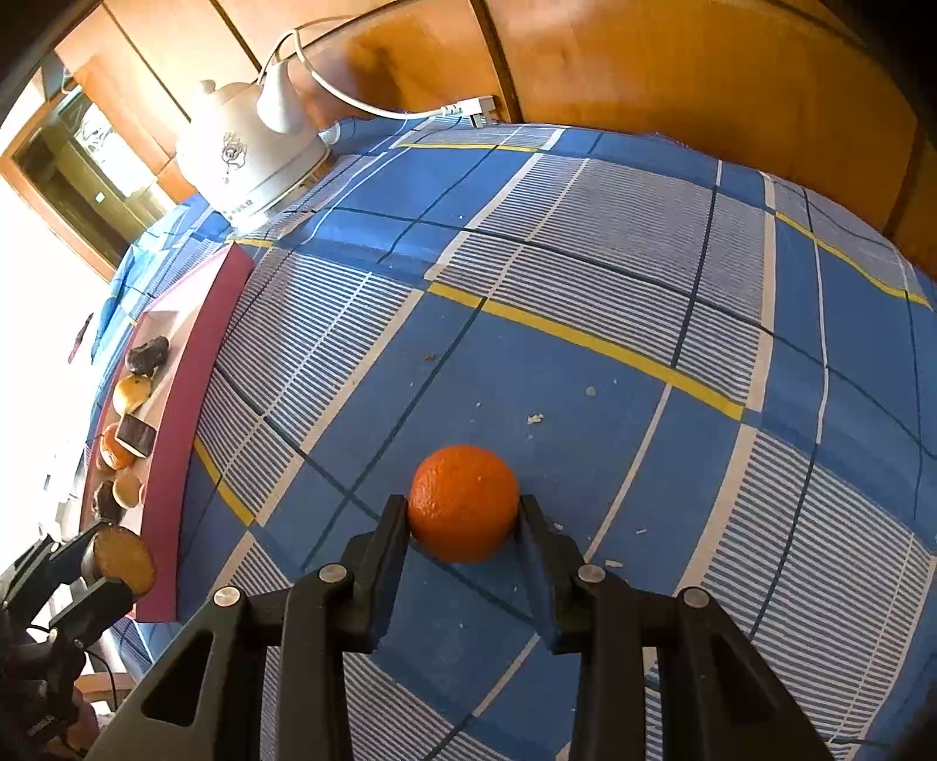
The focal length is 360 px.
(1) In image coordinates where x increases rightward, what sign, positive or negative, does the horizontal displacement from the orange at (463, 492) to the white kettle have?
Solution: Negative.
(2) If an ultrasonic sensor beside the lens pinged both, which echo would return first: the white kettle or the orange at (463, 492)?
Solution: The orange.
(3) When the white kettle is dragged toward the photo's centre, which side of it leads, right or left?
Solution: Right.
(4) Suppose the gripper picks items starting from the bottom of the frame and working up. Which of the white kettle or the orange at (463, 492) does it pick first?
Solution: The orange.
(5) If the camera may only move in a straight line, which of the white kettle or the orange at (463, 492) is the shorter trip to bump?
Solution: The orange.
